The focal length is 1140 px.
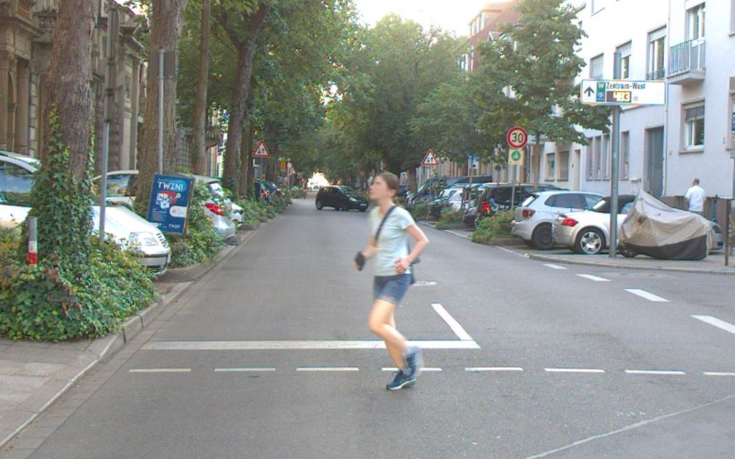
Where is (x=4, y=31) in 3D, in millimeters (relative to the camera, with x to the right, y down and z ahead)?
(-9411, -4917, 30176)

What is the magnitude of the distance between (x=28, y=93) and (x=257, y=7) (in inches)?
284

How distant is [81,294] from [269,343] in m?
1.73

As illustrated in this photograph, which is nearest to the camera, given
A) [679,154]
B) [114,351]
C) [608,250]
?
[114,351]

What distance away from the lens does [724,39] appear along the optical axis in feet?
104

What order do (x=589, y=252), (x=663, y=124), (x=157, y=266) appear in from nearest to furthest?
1. (x=157, y=266)
2. (x=589, y=252)
3. (x=663, y=124)

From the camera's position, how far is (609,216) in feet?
84.1

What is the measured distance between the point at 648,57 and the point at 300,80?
1519cm

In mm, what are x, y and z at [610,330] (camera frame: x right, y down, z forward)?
(2512, 1001, 11630)

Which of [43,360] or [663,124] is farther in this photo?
[663,124]

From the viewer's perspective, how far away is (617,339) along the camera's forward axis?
1112 centimetres

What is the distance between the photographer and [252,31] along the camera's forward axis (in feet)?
118

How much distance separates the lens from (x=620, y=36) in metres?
42.9

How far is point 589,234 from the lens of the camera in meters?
25.8

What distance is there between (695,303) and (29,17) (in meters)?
23.2

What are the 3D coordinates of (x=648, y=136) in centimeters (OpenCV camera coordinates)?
(999, -313, 3963)

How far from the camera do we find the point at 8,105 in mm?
30415

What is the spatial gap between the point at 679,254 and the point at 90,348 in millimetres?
16021

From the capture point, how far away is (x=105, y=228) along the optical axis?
1353 cm

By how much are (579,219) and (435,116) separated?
28.1 metres

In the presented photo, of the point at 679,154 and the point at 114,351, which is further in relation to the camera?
the point at 679,154

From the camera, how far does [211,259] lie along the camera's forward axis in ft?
62.4

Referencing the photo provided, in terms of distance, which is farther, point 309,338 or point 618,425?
point 309,338
